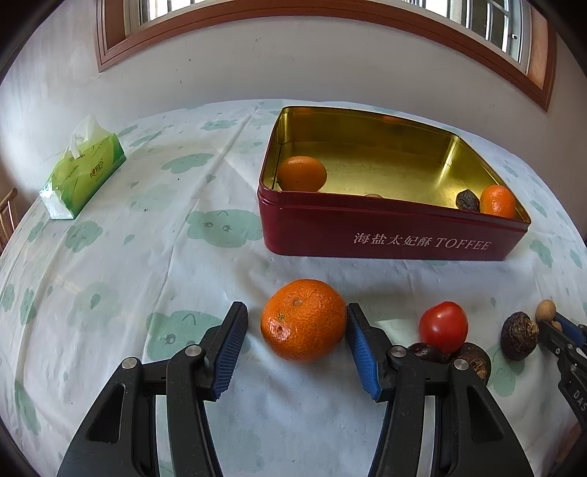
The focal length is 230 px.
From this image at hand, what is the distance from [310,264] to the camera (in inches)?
5.86

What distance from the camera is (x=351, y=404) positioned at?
0.09 metres

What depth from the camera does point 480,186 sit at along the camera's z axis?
19.1 centimetres

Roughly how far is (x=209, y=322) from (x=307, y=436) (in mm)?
85

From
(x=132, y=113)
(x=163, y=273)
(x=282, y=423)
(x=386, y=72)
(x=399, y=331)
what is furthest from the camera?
(x=132, y=113)

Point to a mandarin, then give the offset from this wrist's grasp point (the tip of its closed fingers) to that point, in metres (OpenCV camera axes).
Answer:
(303,325), offset (0.004, -0.002, -0.038)

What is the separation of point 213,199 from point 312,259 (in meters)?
0.11

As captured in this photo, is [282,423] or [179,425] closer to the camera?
[179,425]

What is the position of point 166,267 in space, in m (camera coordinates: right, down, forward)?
(-0.094, 0.014, 0.144)

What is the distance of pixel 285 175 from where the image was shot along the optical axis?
169mm

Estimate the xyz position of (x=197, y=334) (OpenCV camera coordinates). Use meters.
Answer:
(-0.057, 0.050, 0.116)

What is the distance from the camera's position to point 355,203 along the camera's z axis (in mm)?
117

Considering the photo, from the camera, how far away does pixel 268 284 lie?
5.46 inches

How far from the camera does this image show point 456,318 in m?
0.10

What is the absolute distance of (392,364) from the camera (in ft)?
0.23

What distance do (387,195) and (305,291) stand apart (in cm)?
14.6

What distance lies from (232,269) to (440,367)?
0.13 m

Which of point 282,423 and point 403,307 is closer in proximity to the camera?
point 282,423
